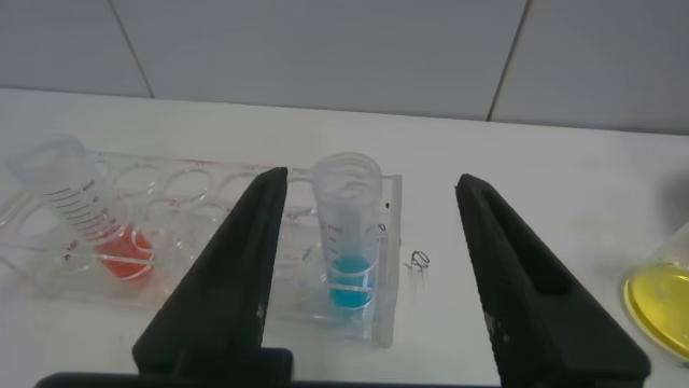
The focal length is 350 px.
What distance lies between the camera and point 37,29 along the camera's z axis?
38.9 cm

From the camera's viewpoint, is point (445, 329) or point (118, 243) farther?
point (445, 329)

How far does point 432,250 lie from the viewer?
10.66 inches

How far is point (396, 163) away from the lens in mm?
342

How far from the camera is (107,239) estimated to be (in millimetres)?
197

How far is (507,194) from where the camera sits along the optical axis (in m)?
0.311

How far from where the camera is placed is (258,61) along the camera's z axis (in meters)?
0.377

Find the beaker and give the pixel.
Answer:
(658, 302)

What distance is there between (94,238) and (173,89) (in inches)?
10.95

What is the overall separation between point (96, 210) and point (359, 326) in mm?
168

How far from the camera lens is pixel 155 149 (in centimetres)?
36.6

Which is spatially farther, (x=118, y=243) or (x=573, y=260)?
(x=573, y=260)

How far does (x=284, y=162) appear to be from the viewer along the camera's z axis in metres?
0.346

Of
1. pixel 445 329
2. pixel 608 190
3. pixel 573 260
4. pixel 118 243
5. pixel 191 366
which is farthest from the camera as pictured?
pixel 608 190

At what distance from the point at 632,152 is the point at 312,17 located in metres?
0.344

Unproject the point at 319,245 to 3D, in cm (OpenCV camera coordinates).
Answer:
(-1.7, 3.6, 26.5)

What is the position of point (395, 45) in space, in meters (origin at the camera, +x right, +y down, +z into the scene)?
(0.053, -0.150, 0.344)

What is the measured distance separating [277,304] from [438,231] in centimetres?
13.9

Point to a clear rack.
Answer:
[205,189]
